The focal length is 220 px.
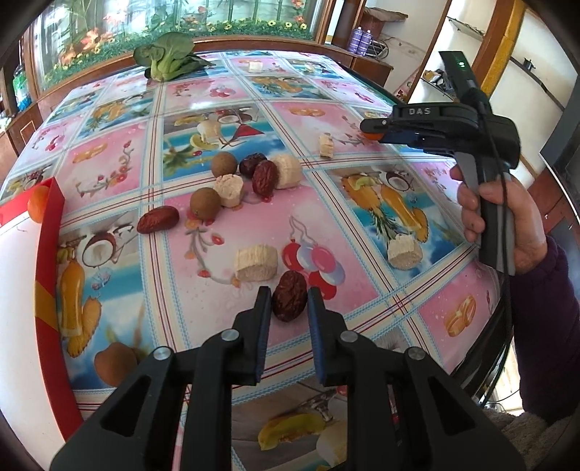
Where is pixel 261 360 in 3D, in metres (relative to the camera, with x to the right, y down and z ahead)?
(-0.009, 0.043, 0.071)

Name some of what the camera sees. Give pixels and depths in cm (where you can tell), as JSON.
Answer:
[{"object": "red-walled tray", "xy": [49, 232]}, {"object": "leafy green vegetable", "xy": [169, 56]}, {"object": "table", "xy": [225, 91], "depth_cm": 27.9}, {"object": "dried red date", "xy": [289, 295], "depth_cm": 11.4}]

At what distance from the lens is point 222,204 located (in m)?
0.154

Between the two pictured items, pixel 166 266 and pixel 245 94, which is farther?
pixel 245 94

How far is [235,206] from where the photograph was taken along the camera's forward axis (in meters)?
0.158

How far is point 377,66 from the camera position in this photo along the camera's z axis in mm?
1145

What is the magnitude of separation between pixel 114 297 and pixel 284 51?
0.692m

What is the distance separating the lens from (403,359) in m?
0.063

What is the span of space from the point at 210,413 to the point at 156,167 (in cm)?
19.8

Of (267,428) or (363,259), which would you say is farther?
(363,259)

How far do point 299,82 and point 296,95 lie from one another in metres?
0.084

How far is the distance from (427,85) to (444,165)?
1153 mm

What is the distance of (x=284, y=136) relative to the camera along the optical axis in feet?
0.743

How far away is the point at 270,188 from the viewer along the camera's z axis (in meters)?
0.164

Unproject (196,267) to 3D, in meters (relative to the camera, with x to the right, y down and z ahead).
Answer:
(-0.057, 0.018, 0.131)

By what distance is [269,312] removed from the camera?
103 millimetres

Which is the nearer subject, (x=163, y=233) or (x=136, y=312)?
(x=136, y=312)

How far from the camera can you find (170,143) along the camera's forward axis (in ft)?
0.632
